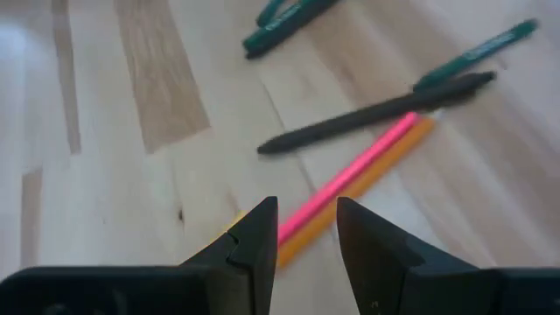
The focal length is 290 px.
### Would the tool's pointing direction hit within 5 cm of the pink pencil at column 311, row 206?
yes

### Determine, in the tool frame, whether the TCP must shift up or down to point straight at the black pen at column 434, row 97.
up

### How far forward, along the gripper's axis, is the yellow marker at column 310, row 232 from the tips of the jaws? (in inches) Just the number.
1.1

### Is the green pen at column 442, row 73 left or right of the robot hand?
right

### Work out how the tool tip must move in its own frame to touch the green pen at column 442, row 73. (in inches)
right: 3.5 / up: 1.7 / forward: 3.3

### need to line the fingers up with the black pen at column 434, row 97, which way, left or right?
right

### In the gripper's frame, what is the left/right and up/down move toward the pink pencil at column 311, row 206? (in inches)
right: 0.2 / down: 0.8

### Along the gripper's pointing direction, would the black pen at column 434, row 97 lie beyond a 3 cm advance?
yes

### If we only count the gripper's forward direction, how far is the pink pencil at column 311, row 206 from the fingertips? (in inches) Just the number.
1.4

